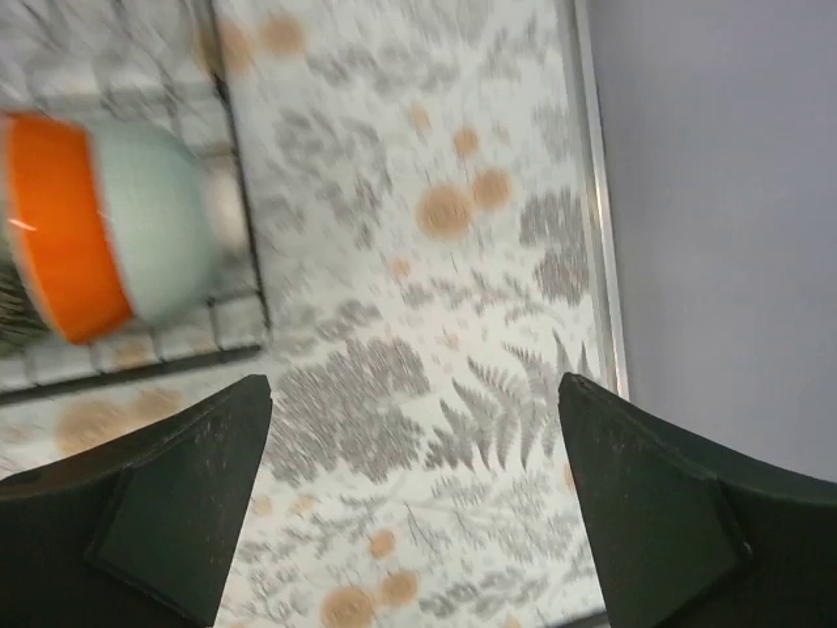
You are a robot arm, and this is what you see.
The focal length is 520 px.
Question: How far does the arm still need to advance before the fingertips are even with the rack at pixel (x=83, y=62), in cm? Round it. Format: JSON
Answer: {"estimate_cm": 24}

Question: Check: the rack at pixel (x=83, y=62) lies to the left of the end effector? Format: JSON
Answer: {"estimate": true}

